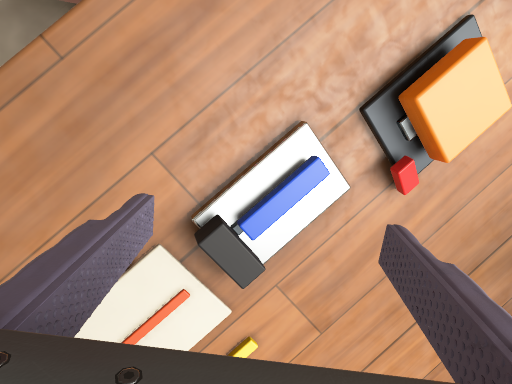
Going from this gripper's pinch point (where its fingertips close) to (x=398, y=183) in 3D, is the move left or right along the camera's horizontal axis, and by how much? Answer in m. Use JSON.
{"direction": "right", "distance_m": 0.193}

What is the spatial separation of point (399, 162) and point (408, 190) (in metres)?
0.051

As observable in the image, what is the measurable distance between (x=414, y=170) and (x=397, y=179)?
2.6cm

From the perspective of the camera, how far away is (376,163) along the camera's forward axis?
1.737ft

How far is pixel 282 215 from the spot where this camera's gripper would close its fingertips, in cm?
25.3

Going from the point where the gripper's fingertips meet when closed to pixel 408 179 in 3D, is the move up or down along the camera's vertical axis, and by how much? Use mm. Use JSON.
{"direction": "up", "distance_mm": 38}

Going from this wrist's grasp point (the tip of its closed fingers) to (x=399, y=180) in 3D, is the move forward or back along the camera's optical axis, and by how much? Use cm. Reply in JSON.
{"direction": "forward", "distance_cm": 30.1}

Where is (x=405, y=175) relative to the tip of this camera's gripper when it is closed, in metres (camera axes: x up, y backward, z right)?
(0.044, -0.298, 0.198)

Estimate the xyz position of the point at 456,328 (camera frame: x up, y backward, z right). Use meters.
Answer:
(-0.047, -0.128, 0.069)

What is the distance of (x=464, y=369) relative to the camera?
0.120 meters

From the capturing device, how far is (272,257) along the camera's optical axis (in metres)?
0.523

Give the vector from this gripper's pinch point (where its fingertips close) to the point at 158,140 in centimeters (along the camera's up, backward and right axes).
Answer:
(8.1, -22.3, -12.0)

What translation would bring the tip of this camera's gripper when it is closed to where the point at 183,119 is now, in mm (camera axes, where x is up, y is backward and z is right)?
(106, -224, -92)

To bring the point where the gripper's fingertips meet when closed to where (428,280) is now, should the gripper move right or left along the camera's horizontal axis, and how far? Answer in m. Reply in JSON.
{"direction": "right", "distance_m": 0.064}

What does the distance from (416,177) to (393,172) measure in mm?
43

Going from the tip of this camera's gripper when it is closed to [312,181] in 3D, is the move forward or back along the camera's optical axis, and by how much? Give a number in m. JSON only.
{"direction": "forward", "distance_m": 0.249}

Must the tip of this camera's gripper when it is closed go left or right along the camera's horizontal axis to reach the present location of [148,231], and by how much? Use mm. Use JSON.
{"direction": "left", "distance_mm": 64}

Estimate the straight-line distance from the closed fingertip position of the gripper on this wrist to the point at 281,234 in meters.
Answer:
0.294

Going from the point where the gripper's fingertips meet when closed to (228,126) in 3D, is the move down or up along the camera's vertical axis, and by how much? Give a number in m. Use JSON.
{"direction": "up", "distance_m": 0.101}

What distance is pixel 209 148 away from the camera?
0.451 metres
